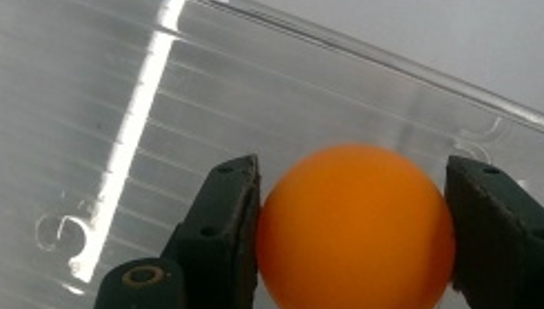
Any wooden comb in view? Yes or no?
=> No.
At which pixel can you see an orange ball, and how far away, in cm?
=> [356, 241], 7.4 cm
Find the distance between the surface at [338, 127] and the surface at [529, 63]. Give it in cm. Reply in plain English.
=> The distance separating the surface at [338, 127] and the surface at [529, 63] is roughly 6.7 cm.
Looking at this photo, would you say the surface at [252, 223] is nearer to the camera than the surface at [45, 141]? Yes or no?
=> Yes.
